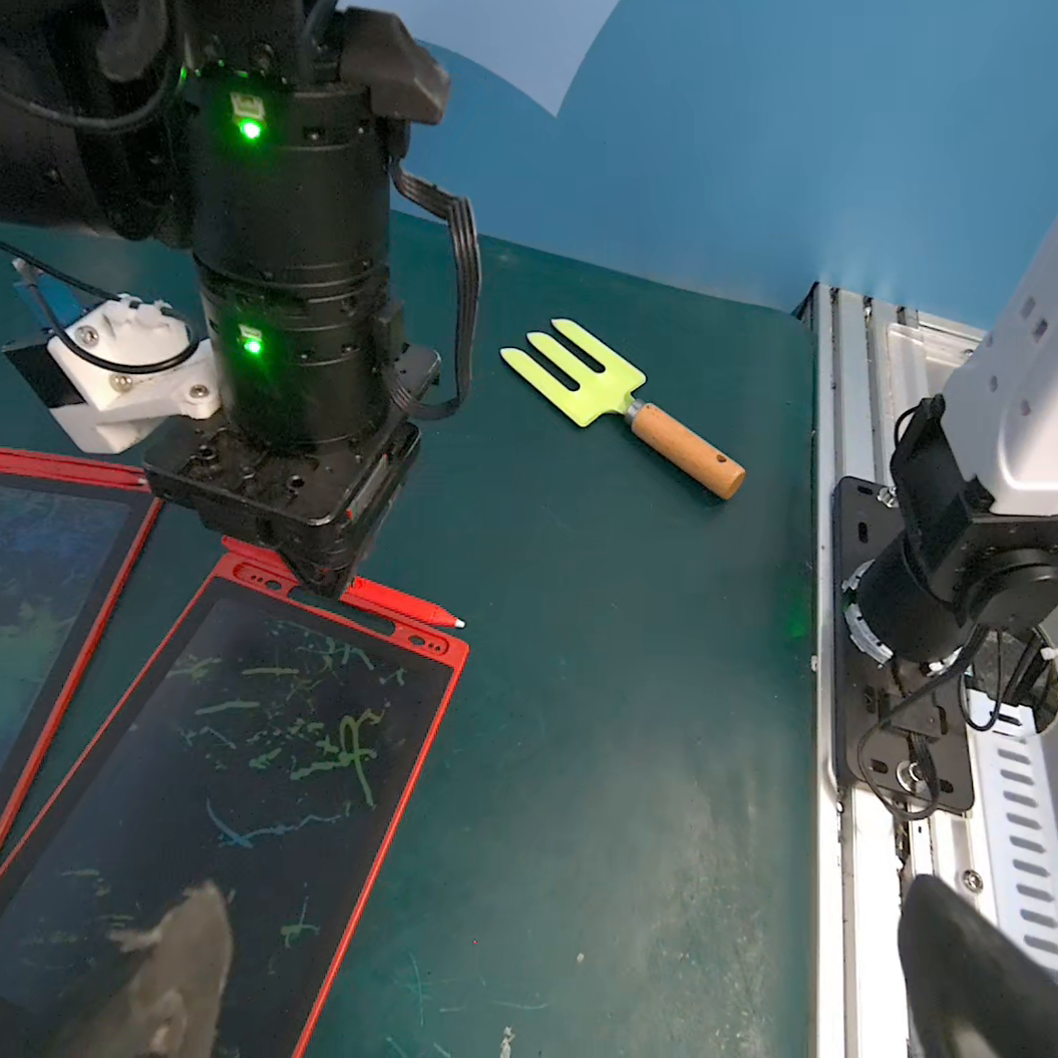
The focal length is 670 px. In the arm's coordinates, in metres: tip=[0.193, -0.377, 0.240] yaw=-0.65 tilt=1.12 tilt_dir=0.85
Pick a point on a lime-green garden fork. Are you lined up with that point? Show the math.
Lime-green garden fork: pixel (605, 391)
Where the gripper would land if lowered vertically: (490, 996)
Gap right in the image ≈ 0.059 m
Gap up in the image ≈ 0.319 m
Image right, in the arm's axes = (cos(yaw), sin(yaw)) = (cos(-0.65), sin(-0.65)) = (0.796, -0.605)
Image up, in the arm's axes = (-sin(yaw), cos(yaw)) = (0.605, 0.796)
Move = gap right × image right + gap up × image up = 0.059 × (0.796, -0.605) + 0.319 × (0.605, 0.796) = (0.240, 0.218) m
Target = tip + move = (0.193, -0.377) + (0.240, 0.218) = (0.433, -0.159) m
Distance to move = √(0.240² + 0.218²) = 0.324 m
Lined up (within 0.02 m)? 0.324 ≥ 0.02, so no
